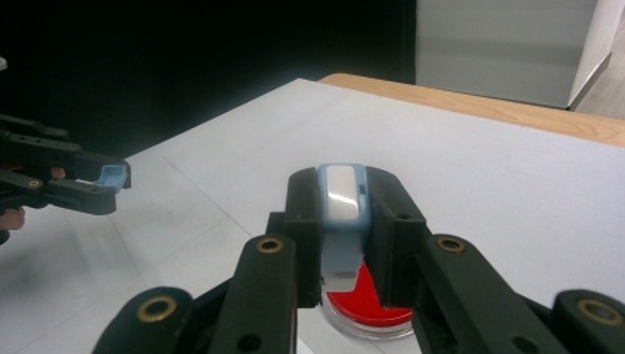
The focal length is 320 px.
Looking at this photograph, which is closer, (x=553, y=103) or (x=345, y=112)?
(x=345, y=112)

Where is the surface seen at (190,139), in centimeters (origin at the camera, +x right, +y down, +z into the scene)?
(-18.3, -5.6, 48.3)

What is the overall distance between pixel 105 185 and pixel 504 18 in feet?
5.312

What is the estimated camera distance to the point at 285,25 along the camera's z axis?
0.778 m

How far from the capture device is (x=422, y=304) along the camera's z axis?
7.3 cm

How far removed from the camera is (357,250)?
0.302 ft

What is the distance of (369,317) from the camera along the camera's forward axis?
7.67 inches

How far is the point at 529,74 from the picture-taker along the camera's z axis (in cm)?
139.8

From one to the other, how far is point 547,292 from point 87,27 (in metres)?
0.648

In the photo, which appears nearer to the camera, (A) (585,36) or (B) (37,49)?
(B) (37,49)

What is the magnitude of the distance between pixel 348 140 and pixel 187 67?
39.7cm

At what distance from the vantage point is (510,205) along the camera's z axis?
0.265 m

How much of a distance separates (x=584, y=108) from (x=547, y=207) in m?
1.643

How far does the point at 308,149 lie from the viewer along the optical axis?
15.62 inches

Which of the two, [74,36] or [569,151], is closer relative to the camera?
[569,151]

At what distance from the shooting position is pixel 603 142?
338mm

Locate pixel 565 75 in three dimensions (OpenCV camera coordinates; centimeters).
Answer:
(105.8, -41.9, 132.6)

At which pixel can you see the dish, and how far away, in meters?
(366, 304), 0.203 meters
